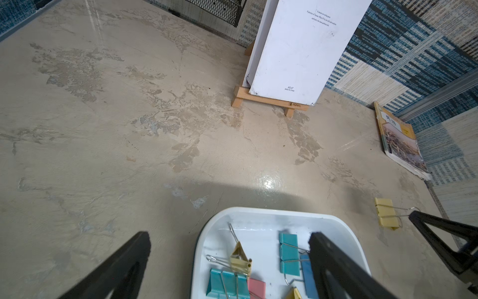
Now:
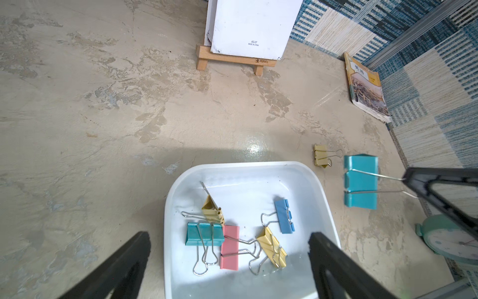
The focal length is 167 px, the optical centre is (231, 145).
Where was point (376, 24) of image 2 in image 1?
[409, 78]
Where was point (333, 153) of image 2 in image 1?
[368, 208]
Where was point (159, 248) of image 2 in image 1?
[177, 294]
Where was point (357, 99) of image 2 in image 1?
[391, 151]
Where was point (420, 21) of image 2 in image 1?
[458, 79]
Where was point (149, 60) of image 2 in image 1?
[190, 94]
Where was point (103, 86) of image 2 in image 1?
[148, 114]
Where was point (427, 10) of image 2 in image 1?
[465, 70]
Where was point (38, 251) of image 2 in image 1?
[60, 275]
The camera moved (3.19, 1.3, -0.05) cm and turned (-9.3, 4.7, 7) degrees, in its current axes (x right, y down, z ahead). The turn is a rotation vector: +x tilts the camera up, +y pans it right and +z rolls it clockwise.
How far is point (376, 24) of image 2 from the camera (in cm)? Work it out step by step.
In image 1: (409, 78)
Lens distortion: small, but non-square pixels can throw off triangulation
Depth: about 59.1 cm
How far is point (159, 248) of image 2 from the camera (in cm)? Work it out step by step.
In image 1: (177, 294)
Lens distortion: small, but non-square pixels can throw off triangulation
Depth: about 22.4 cm
